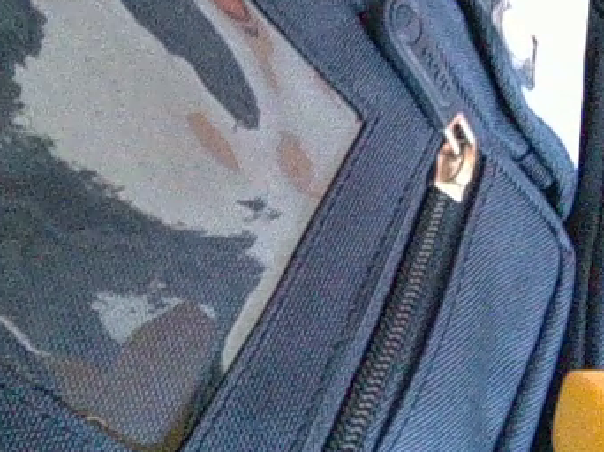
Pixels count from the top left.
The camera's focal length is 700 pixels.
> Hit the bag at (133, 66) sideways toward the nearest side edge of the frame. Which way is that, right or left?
left
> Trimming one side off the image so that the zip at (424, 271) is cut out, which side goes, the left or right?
right
